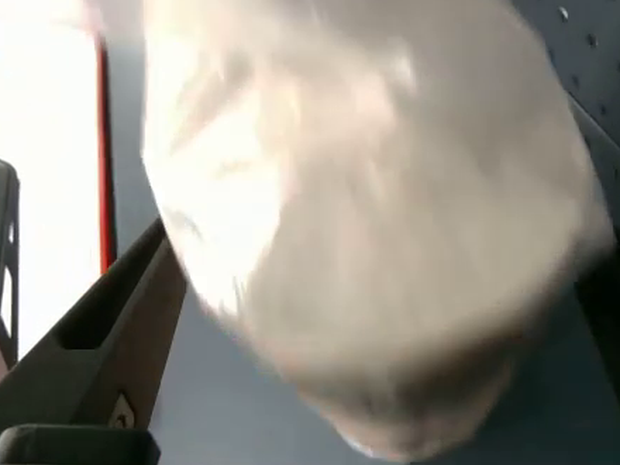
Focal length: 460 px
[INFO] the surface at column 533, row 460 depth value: 202 millimeters
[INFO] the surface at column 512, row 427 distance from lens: 212 millimeters
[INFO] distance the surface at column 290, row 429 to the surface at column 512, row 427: 106 millimeters
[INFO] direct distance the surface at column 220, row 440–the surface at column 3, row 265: 324 millimeters
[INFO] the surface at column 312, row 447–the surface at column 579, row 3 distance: 270 millimeters
